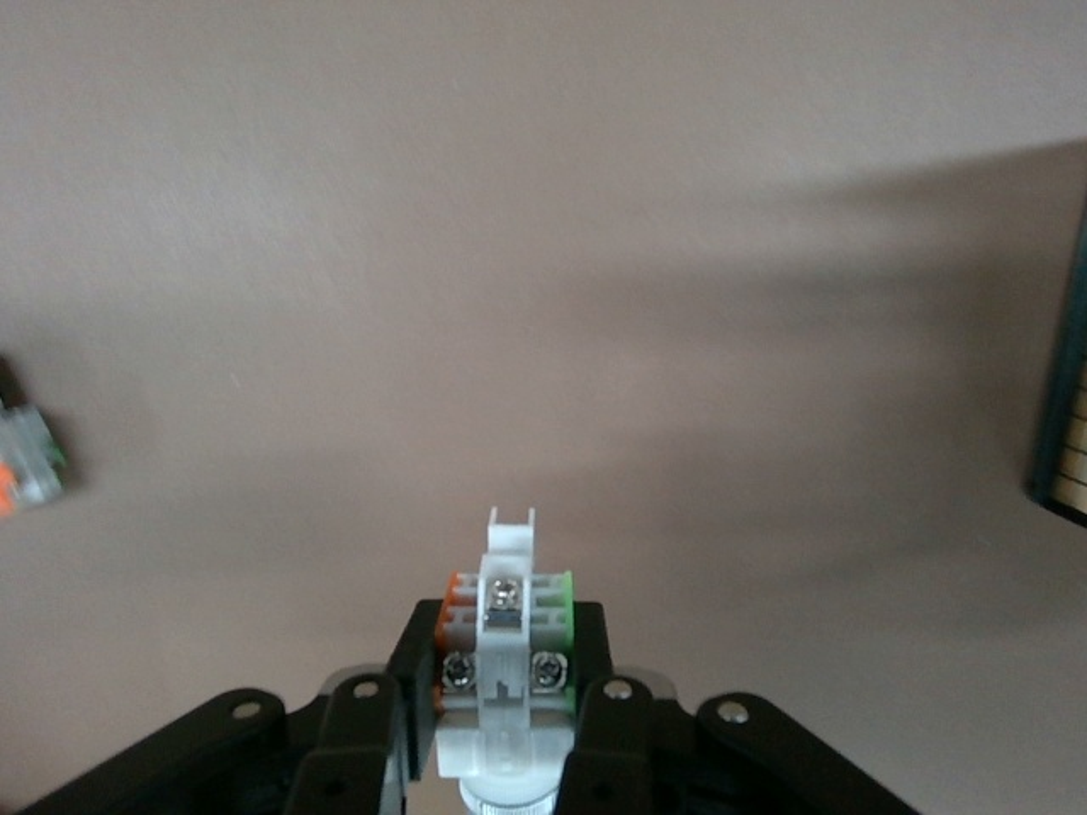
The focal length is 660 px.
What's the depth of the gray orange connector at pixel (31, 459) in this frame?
The camera is 261 mm from the gray orange connector at pixel (31, 459).

